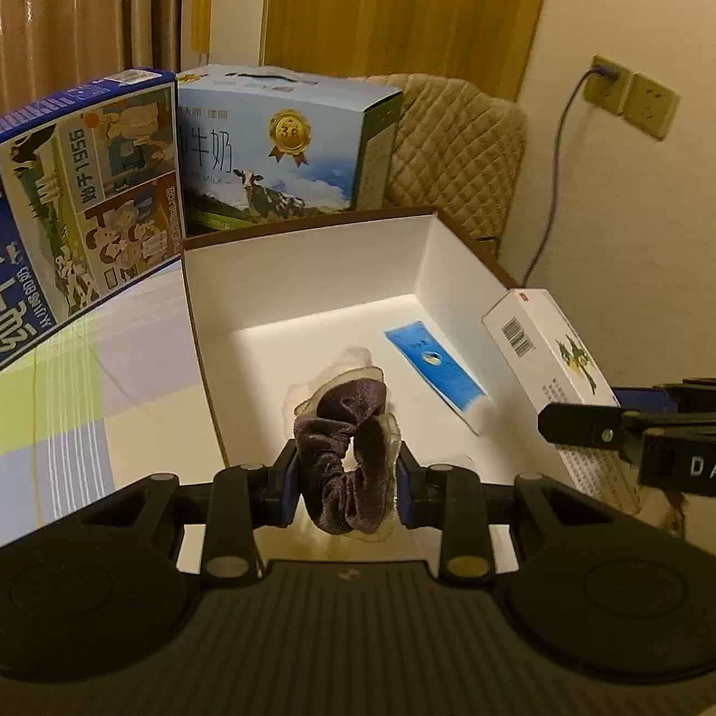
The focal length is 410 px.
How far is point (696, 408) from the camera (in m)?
0.153
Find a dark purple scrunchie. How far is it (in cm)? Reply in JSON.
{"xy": [341, 500], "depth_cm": 13.2}
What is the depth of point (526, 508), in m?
0.079
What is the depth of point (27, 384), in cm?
31.9
